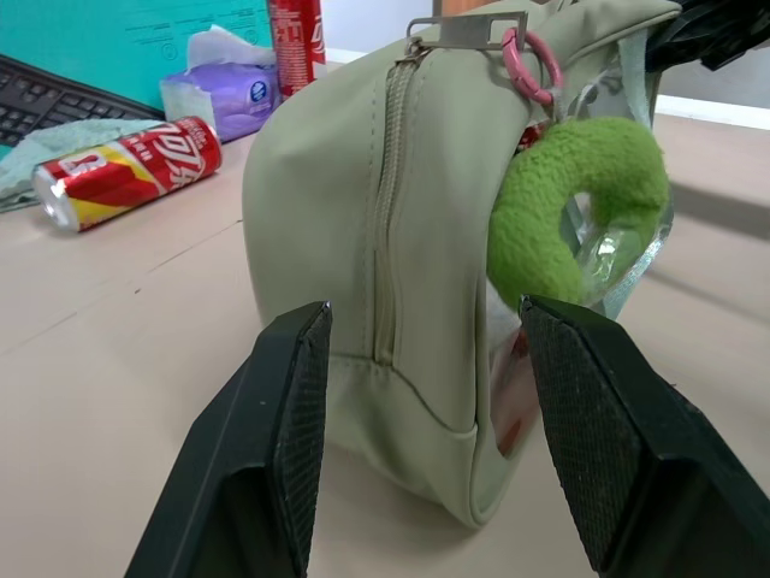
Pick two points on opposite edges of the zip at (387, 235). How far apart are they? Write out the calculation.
True size ~ 8.7 cm
Endpoints: (374, 351), (409, 54)
Apparent size = sqrt((409 - 374)**2 + (351 - 54)**2) = 299 px
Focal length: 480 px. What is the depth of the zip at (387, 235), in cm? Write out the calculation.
Depth = focal length * true size / apparent size = 480 * 8.7 / 299 = 14.0 cm
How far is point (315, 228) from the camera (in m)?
0.145
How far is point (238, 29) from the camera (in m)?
0.589
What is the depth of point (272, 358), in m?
0.075
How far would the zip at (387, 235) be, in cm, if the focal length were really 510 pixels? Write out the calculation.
Depth = focal length * true size / apparent size = 510 * 8.7 / 299 = 14.8 cm
